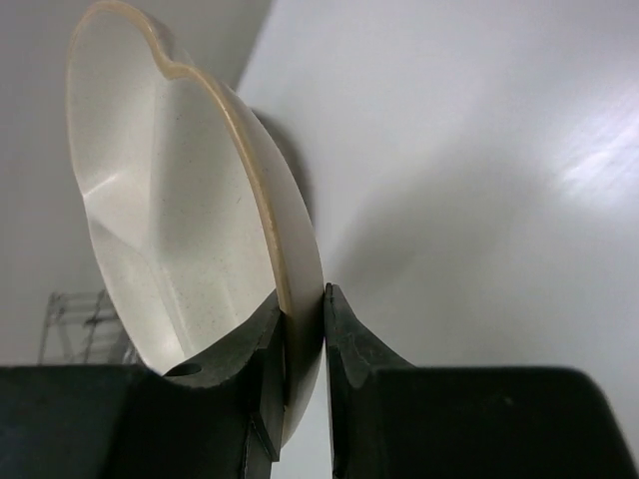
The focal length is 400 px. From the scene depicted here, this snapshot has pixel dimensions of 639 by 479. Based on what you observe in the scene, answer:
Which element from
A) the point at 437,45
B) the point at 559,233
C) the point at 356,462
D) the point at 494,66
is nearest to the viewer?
the point at 356,462

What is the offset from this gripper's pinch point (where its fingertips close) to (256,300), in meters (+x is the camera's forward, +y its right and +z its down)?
(0.016, -0.022, 0.005)

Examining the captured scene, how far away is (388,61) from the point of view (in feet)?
1.100

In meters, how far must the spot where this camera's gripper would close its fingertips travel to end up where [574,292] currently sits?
0.180

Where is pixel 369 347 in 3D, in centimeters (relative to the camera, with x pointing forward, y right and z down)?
(8.6, 1.1, 2.3)

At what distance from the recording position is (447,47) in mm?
296

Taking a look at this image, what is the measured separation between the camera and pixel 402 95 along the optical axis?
0.325 metres

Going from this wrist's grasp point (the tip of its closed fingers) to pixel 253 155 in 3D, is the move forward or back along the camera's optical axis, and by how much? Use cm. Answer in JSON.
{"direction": "back", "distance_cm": 3.9}

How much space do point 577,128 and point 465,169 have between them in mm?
73

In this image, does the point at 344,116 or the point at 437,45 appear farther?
the point at 344,116

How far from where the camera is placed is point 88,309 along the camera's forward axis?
0.718 meters

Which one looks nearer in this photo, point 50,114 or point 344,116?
point 344,116

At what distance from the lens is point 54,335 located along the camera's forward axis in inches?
28.50

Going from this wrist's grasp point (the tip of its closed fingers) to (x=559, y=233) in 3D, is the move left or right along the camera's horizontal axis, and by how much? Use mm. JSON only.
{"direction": "right", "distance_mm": 152}

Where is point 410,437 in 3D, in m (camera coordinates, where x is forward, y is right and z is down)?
(0.030, 0.007, 0.015)

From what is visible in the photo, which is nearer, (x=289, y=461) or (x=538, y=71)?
(x=538, y=71)

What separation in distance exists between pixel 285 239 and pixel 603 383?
0.221 m

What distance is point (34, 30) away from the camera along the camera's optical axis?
0.411 m

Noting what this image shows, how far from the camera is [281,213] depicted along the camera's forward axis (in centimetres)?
11.2

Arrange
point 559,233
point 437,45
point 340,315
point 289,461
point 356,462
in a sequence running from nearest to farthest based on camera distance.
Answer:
1. point 356,462
2. point 340,315
3. point 559,233
4. point 437,45
5. point 289,461

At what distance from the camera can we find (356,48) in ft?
1.192

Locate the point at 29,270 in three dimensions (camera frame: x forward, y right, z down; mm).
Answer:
(606, -454, 44)

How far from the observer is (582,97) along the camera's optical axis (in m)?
0.234

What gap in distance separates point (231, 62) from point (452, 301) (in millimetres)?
429

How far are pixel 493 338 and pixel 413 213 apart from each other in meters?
0.111

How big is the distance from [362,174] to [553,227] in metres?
0.165

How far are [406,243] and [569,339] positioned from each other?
131mm
